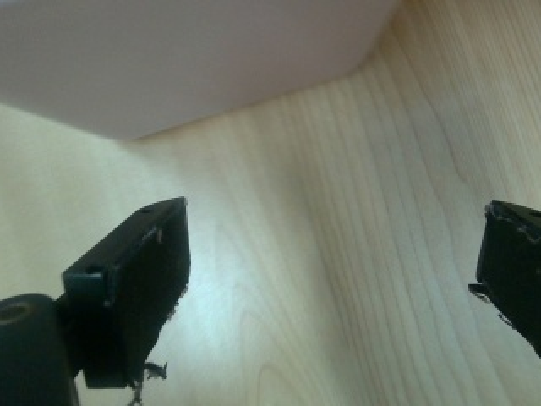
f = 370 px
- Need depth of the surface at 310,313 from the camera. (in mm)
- That's 189 millimeters.
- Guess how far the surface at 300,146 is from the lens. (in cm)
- The surface at 300,146 sits about 19 centimeters away.
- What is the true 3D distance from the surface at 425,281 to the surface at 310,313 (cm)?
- ~6 centimeters
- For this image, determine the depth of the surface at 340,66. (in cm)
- Its depth is about 17 centimeters.
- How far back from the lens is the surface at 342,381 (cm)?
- Somewhere near 19 centimeters.
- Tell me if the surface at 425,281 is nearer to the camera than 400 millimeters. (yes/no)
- Yes.
